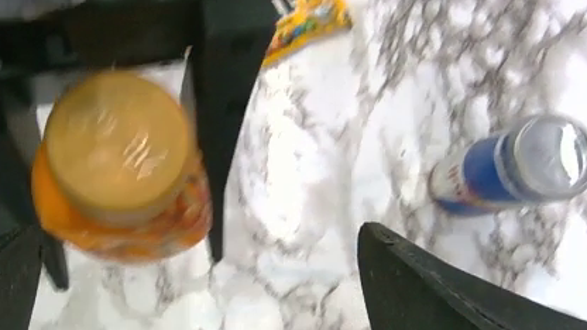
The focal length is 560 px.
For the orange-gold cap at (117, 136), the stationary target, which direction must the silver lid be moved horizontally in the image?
left
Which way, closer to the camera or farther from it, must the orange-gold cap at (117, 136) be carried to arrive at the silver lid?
farther
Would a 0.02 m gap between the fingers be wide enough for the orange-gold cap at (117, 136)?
no
